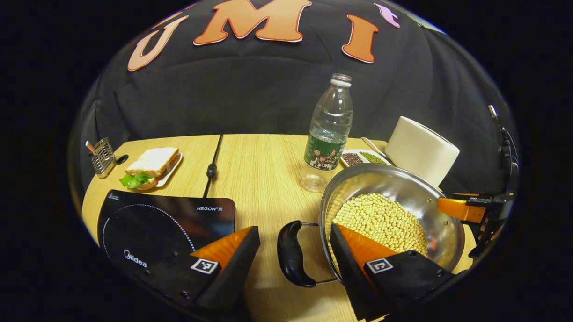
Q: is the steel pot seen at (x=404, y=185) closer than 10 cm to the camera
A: No.
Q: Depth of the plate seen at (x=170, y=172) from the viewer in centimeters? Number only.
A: 25.4
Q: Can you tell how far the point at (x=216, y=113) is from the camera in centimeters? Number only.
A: 46.1
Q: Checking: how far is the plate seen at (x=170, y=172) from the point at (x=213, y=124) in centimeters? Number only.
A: 28.9
